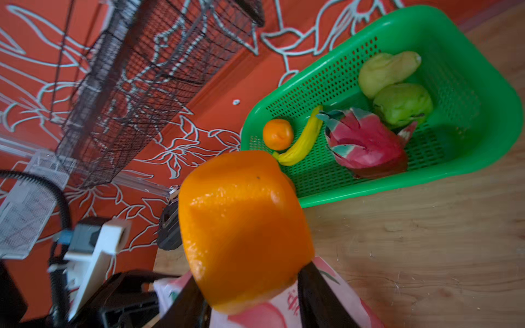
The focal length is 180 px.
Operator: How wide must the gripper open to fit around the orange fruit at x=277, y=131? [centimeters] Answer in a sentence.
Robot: To grasp the orange fruit at x=277, y=131, the gripper must open about 7.1 cm.
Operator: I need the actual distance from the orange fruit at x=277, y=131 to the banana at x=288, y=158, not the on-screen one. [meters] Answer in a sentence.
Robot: From the orange fruit at x=277, y=131 to the banana at x=288, y=158 it is 0.064 m.
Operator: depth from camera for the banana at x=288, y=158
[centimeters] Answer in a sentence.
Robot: The distance from the camera to the banana at x=288, y=158 is 41.3 cm.
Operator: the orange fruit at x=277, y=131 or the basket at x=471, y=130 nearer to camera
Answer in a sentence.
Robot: Between the orange fruit at x=277, y=131 and the basket at x=471, y=130, the one more in the foreground is the basket.
